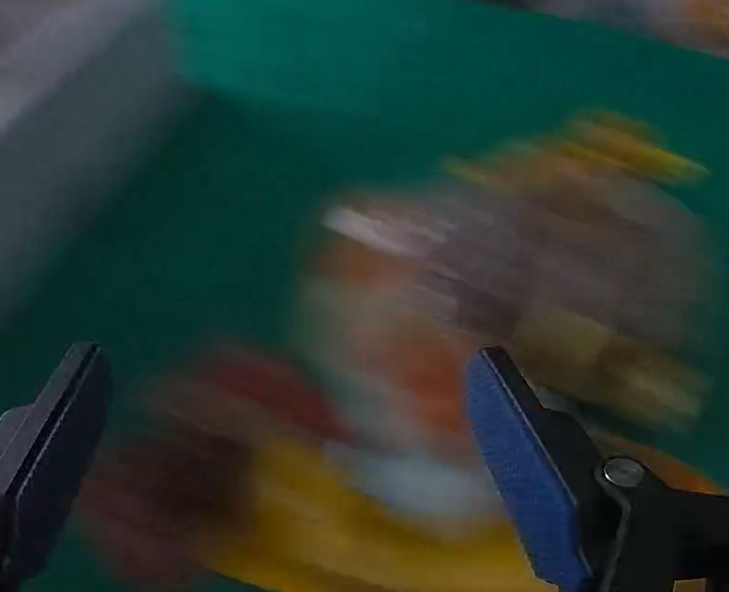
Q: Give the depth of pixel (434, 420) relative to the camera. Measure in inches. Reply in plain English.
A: Around 8.2 in.
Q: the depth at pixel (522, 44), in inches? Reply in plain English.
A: About 15.9 in from the camera.
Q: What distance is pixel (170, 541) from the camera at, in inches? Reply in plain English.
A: Roughly 7.9 in from the viewpoint.
